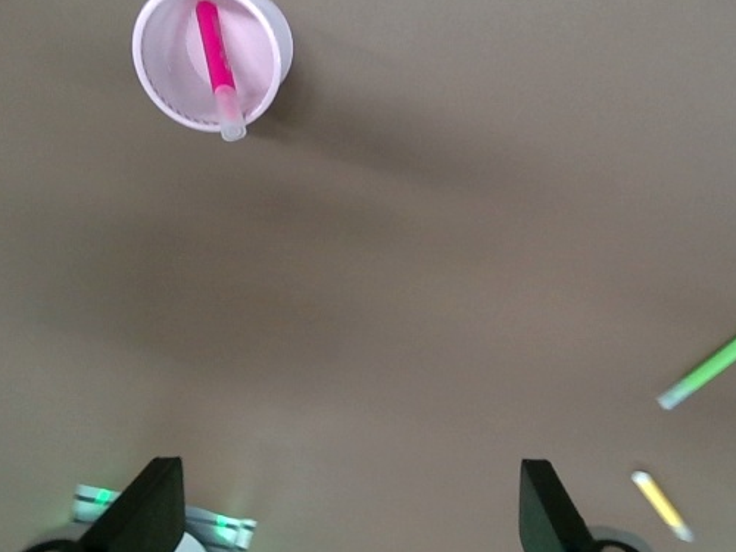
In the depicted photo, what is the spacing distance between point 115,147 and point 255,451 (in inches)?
13.51

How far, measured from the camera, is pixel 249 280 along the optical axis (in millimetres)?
528

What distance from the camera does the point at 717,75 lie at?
1.467 feet

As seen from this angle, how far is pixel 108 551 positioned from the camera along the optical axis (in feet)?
0.385

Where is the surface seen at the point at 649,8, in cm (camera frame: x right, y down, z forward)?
(21.8, -20.7, 42.3)

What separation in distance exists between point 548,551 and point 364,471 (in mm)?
547

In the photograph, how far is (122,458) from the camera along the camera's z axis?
626 millimetres

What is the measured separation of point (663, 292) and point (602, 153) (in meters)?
0.161

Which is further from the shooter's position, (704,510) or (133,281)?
(704,510)

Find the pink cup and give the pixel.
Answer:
(259, 36)

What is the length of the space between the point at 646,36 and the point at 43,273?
0.552m

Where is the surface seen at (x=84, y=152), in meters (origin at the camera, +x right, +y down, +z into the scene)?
(-0.232, -0.102, 0.471)

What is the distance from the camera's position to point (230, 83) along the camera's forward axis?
1.240 feet

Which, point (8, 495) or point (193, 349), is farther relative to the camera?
point (8, 495)

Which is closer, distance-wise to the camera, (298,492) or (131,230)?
(131,230)

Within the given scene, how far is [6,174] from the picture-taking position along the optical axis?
1.571 feet

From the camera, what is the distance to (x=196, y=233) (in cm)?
50.6

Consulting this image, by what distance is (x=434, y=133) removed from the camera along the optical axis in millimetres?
467
